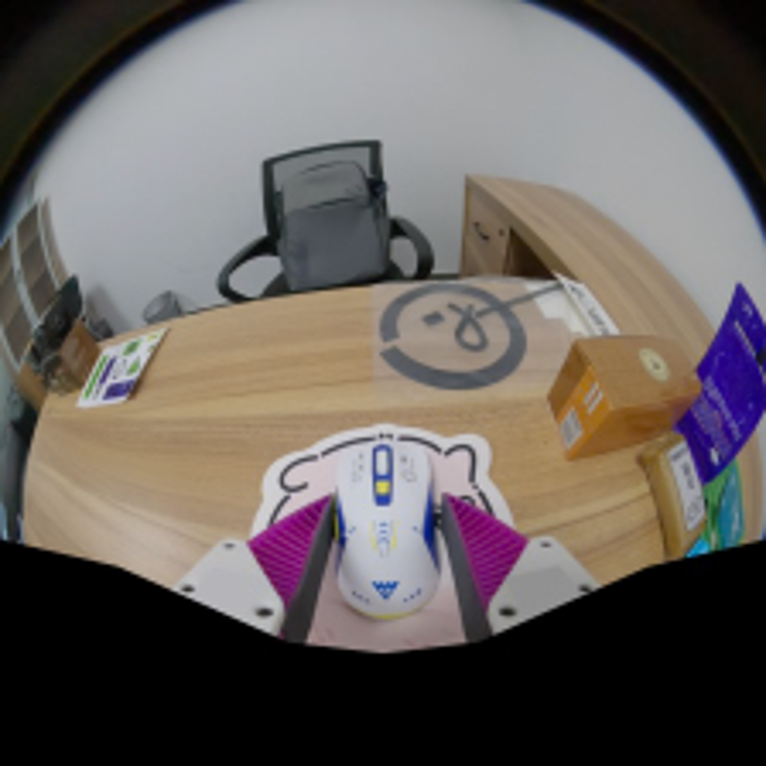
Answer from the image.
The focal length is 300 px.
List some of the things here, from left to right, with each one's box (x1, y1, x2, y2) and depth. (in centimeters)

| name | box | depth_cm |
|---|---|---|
| gray trash can | [144, 291, 185, 325] | 141.8 |
| black office chair | [219, 140, 434, 301] | 77.8 |
| pink mouse pad | [250, 424, 513, 653] | 21.3 |
| gray backpack | [277, 161, 390, 291] | 77.5 |

